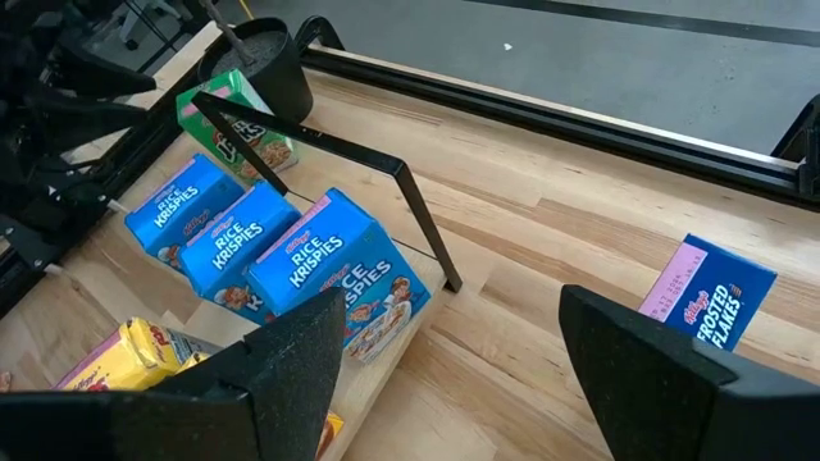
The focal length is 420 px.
For someone looking through this camera's viewfinder, is the blue cardboard cereal box @ x=707, y=293 on their left or right?

Right.

In a top-bottom mirrored copy of this photo, which side shows the blue cardboard cereal box @ x=707, y=293, left or right?

Right.

